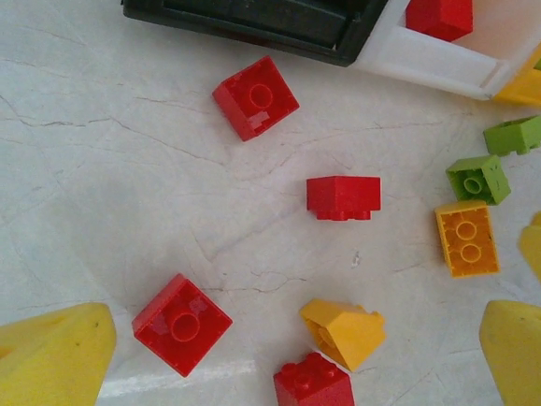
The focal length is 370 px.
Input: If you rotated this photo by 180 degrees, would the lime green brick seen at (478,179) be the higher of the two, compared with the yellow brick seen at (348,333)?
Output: no
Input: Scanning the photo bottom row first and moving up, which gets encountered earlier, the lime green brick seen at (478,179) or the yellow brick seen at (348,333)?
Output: the yellow brick
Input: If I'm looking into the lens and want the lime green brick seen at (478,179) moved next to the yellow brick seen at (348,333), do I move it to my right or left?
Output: right
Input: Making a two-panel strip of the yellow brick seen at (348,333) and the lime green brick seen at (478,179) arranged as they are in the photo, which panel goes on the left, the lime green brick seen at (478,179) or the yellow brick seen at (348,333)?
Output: the yellow brick
